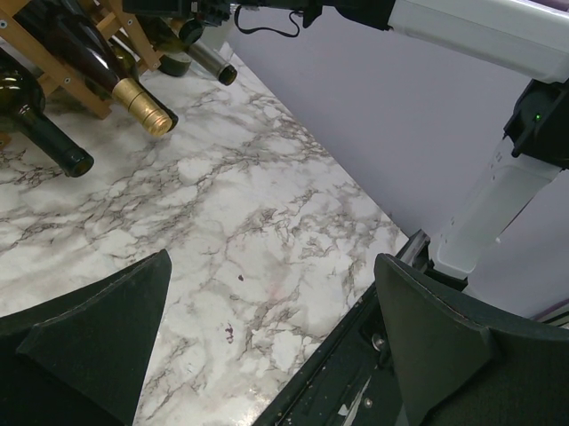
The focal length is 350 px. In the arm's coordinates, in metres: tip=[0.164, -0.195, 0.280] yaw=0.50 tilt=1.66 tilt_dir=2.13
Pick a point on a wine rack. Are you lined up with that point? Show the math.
Wine rack: at (119, 24)
Spot straight below the gripper: (124, 422)
Gap right in the image ~ -0.169 m
Gap up in the image ~ 0.377 m
Image right, in the arm's axes = (cos(yaw), sin(yaw)) = (cos(0.50), sin(0.50)) = (0.878, 0.479)
Image up, in the arm's axes = (-sin(yaw), cos(yaw)) = (-0.479, 0.878)
Move = gap right * image right + gap up * image up = -0.169 * (0.878, 0.479) + 0.377 * (-0.479, 0.878) = (-0.329, 0.250) m
Goal = tip + move = (0.164, -0.195) + (-0.329, 0.250) = (-0.165, 0.055) m
Distance to move = sqrt((-0.329)**2 + 0.250**2) = 0.413 m
Lined up (within 0.02 m)? 0.413 >= 0.02, so no
